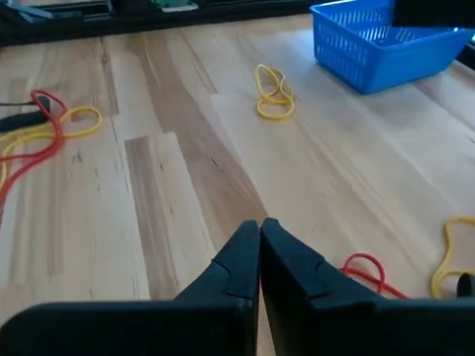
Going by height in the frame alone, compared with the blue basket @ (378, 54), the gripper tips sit lower.
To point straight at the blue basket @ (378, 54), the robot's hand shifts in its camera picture up.
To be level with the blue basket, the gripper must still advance 21.8 cm.
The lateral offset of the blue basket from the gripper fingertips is 12.3 cm right.
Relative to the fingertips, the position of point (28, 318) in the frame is lower.
